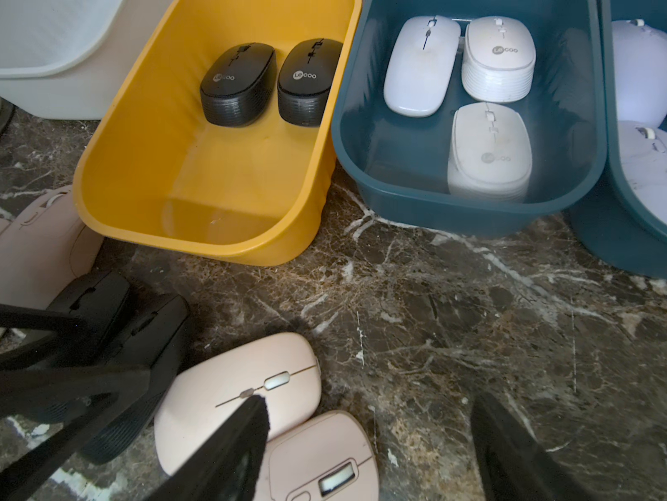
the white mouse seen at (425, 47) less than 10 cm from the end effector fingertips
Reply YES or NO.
NO
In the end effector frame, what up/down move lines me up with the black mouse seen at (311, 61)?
11 cm up
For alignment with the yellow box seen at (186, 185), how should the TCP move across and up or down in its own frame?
17 cm to the left, 2 cm up
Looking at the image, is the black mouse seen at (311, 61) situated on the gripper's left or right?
left
